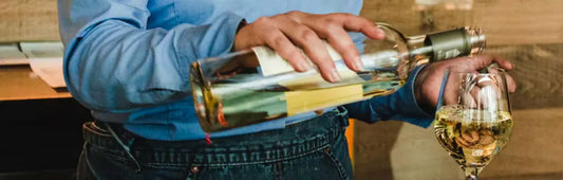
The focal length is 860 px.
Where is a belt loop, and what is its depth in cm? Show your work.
Pixel: (124, 145)
Endpoints: (105, 122), (139, 172)
Span in the image = sqrt((139 - 105)^2 + (172 - 122)^2) = 60 px
Actual span: about 7.1 cm
Depth = focal length * actual span / span in the image = 860 * 7.1 / 60 = 101.8 cm
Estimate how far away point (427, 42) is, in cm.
90.1
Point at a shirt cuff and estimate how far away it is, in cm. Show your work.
Pixel: (411, 104)
Endpoints: (413, 69), (416, 125)
Span in the image = sqrt((416 - 413)^2 + (125 - 69)^2) = 56 px
Actual span: about 7.2 cm
Depth = focal length * actual span / span in the image = 860 * 7.2 / 56 = 110.6 cm
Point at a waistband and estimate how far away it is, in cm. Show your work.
Pixel: (222, 146)
Endpoints: (87, 142), (342, 136)
Span in the image = sqrt((342 - 87)^2 + (142 - 136)^2) = 255 px
Actual span: about 29.8 cm
Depth = focal length * actual span / span in the image = 860 * 29.8 / 255 = 100.5 cm
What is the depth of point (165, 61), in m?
0.83
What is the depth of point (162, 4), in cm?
97.4
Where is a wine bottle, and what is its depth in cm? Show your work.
Pixel: (308, 91)
Endpoints: (194, 102), (484, 42)
Span in the image = sqrt((484 - 194)^2 + (102 - 42)^2) = 296 px
Actual span: about 29.4 cm
Depth = focal length * actual span / span in the image = 860 * 29.4 / 296 = 85.4 cm
